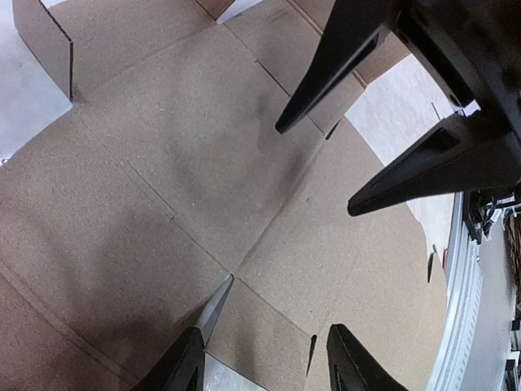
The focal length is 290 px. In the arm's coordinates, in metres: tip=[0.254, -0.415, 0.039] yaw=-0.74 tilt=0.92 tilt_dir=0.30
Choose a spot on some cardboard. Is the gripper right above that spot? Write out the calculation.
Cardboard: at (41, 32)
Where the gripper would land: (229, 329)
Error right in the picture ≈ -0.106 m
Error up in the picture ≈ 0.120 m
Picture right, in the arm's axes = (cos(yaw), sin(yaw)) = (cos(-0.74), sin(-0.74)) = (0.738, -0.674)
Picture up, in the arm's axes = (-sin(yaw), cos(yaw)) = (0.674, 0.738)
Move = error right * picture right + error up * picture up = -0.106 * (0.738, -0.674) + 0.120 * (0.674, 0.738) = (0.003, 0.160) m
Target = tip + move = (0.254, -0.415) + (0.003, 0.160) = (0.257, -0.255) m
Length of the move = sqrt(0.003^2 + 0.160^2) = 0.160 m
Lined up (within 0.02 m)? 0.160 >= 0.02, so no
